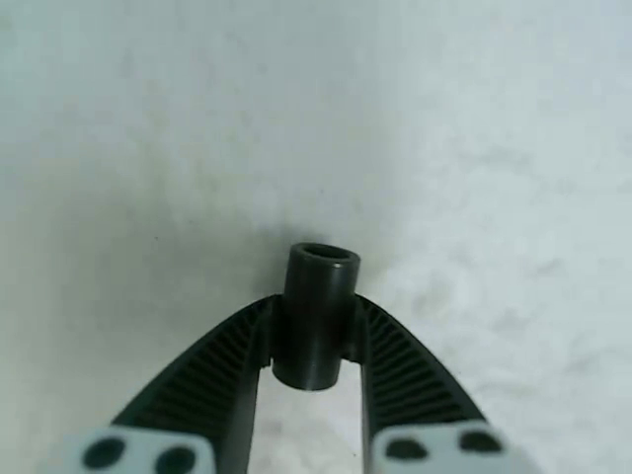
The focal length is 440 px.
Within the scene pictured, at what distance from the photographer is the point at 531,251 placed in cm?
12.6

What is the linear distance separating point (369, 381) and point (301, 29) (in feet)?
0.279

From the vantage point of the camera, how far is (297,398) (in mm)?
143

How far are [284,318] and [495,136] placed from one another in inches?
2.89

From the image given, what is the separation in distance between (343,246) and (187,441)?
67 millimetres

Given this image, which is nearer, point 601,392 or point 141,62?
point 141,62

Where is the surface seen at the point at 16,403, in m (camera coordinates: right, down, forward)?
(-0.102, 0.055, 0.146)

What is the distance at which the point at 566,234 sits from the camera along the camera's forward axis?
0.124 meters

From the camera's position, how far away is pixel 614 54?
0.110 metres

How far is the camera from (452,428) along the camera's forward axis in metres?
0.079

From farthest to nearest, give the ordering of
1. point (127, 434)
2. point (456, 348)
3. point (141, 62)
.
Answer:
1. point (456, 348)
2. point (141, 62)
3. point (127, 434)

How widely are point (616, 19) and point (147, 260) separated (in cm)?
13.8

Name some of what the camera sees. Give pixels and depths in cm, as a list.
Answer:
- black sleeve [318,314]: 11.4 cm

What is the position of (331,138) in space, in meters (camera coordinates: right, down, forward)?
(0.002, -0.026, 0.118)

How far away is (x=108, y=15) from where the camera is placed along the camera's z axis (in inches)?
4.35

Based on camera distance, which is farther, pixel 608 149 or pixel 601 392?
pixel 601 392

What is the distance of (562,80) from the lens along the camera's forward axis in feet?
0.369

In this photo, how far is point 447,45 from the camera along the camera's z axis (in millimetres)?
111
